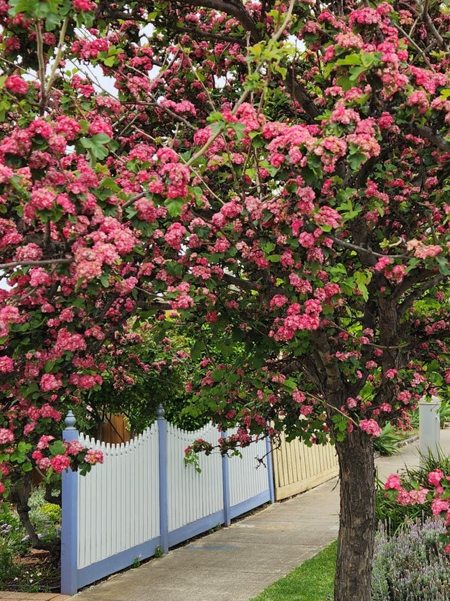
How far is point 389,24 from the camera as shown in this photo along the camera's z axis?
108 inches

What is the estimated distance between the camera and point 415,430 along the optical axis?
70.7 ft

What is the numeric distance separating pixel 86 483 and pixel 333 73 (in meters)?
6.05

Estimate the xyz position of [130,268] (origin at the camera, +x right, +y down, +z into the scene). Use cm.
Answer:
(-29, -10, 257)

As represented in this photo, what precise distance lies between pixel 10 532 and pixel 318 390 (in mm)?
7403

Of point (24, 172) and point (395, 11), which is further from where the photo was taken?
point (395, 11)

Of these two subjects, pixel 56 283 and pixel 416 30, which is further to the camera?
pixel 416 30

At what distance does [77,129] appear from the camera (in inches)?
86.2

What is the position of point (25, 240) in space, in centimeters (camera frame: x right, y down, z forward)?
(-58, -18, 242)

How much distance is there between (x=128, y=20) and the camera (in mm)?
3361

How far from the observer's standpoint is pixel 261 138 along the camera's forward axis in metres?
2.48

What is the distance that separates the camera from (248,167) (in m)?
2.58

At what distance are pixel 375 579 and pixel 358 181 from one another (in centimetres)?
425

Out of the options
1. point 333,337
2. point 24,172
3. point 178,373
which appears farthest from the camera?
point 178,373

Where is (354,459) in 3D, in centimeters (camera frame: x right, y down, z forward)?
(52, 64, 323)

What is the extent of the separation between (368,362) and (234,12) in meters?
1.50

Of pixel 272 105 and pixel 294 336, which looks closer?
pixel 294 336

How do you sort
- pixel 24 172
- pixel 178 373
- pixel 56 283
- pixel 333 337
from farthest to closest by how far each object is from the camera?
pixel 178 373, pixel 333 337, pixel 56 283, pixel 24 172

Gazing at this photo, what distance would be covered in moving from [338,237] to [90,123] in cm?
87

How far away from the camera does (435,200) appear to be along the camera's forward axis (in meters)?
2.78

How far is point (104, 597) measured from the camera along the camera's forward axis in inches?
317

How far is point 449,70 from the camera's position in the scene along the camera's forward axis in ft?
8.44

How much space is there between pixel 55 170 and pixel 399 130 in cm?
119
